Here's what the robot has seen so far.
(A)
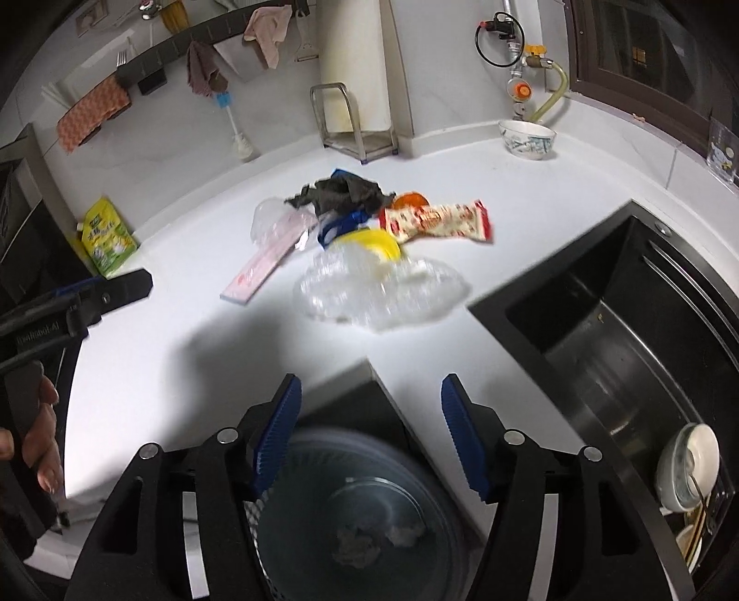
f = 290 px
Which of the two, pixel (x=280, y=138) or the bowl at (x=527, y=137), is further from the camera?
pixel (x=280, y=138)
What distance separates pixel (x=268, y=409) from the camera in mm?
92
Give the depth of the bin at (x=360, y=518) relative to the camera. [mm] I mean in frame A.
392
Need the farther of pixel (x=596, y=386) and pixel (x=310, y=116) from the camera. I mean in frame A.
pixel (x=310, y=116)
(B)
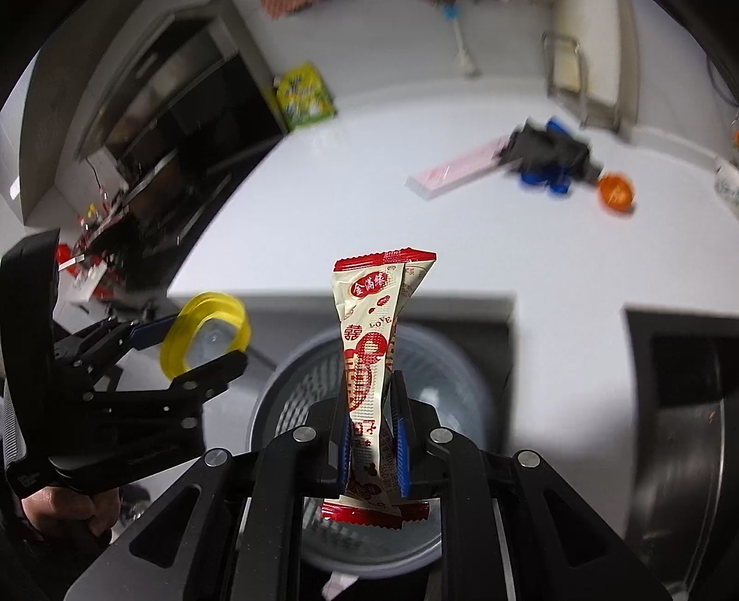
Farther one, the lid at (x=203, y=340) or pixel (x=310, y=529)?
pixel (x=310, y=529)
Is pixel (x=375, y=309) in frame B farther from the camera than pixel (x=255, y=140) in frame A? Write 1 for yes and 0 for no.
0
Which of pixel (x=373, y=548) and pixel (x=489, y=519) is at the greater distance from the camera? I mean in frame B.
pixel (x=373, y=548)
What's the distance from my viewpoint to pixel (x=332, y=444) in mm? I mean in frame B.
76
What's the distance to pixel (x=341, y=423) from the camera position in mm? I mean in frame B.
85
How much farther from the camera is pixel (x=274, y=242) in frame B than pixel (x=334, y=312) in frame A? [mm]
95
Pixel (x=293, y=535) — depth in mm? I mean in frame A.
331
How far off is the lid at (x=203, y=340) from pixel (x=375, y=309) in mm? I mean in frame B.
145
